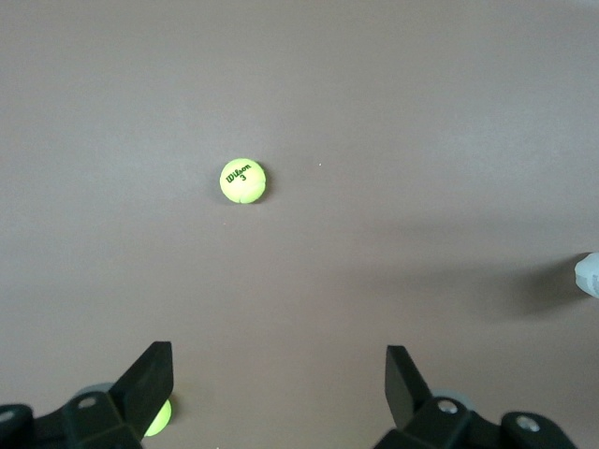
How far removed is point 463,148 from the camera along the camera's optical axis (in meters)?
0.58

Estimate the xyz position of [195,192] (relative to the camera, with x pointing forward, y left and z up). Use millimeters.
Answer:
(592, 175, 59)

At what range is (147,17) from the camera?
1.853ft

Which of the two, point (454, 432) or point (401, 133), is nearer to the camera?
point (454, 432)

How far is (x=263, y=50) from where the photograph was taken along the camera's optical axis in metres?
0.57

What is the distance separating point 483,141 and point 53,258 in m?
0.73

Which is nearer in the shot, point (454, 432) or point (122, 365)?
point (454, 432)

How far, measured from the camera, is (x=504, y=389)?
0.62m

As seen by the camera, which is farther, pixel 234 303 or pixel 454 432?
pixel 234 303

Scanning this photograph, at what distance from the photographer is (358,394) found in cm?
62.3

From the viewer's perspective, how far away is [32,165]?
1.946ft

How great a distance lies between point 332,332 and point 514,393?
331 millimetres

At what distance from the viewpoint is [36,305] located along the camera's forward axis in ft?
2.03

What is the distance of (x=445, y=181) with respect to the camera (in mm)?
582

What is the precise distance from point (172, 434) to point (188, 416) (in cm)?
4.6

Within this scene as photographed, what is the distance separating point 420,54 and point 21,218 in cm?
70.5

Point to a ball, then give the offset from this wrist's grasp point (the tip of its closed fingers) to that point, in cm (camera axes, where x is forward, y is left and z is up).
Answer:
[243,181], offset (36.3, 7.5, 13.1)

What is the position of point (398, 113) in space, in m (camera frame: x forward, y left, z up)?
(0.573, -0.152, 0.182)
